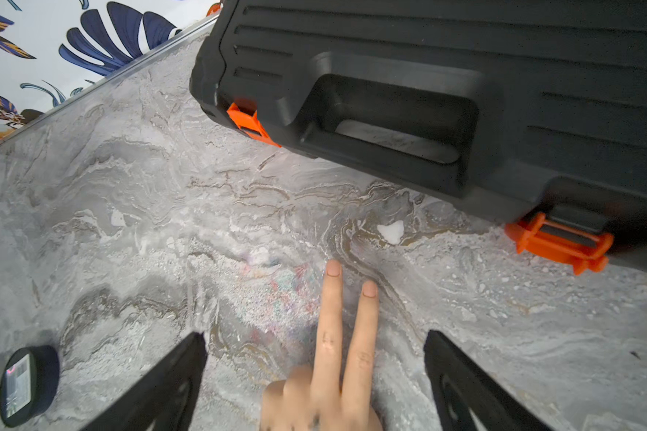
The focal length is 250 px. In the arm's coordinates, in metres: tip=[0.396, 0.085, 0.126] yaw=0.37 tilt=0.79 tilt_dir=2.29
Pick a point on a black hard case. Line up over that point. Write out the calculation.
Black hard case: pixel (432, 86)
Spot straight below the gripper: (358, 317)
Error right in the image ≈ 0.057 m
Error up in the image ≈ 0.128 m
Image right, in the arm's axes = (cos(yaw), sin(yaw)) = (cos(0.37), sin(0.37)) = (0.932, 0.362)
Image up, in the arm's axes = (-sin(yaw), cos(yaw)) = (-0.362, 0.932)
Move = error right × image right + error up × image up = 0.057 × (0.932, 0.362) + 0.128 × (-0.362, 0.932) = (0.007, 0.140) m
New position = tip + move = (0.396, 0.085) + (0.007, 0.140) = (0.403, 0.225) m
Length of the move = √(0.007² + 0.140²) = 0.140 m
Lined up before moving (within 0.02 m)? 0.140 ≥ 0.02, so no
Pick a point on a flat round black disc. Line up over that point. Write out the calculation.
Flat round black disc: pixel (27, 385)
Spot straight below the gripper: (358, 317)
Error right in the image ≈ -0.394 m
Error up in the image ≈ -0.090 m
Image right, in the arm's axes = (cos(yaw), sin(yaw)) = (cos(0.37), sin(0.37)) = (0.932, 0.362)
Image up, in the arm's axes = (-sin(yaw), cos(yaw)) = (-0.362, 0.932)
Move = error right × image right + error up × image up = -0.394 × (0.932, 0.362) + (-0.090) × (-0.362, 0.932) = (-0.335, -0.227) m
New position = tip + move = (0.396, 0.085) + (-0.335, -0.227) = (0.061, -0.142) m
Length of the move = √((-0.335)² + (-0.227)²) = 0.405 m
Lined up before moving (within 0.02 m)? 0.405 ≥ 0.02, so no
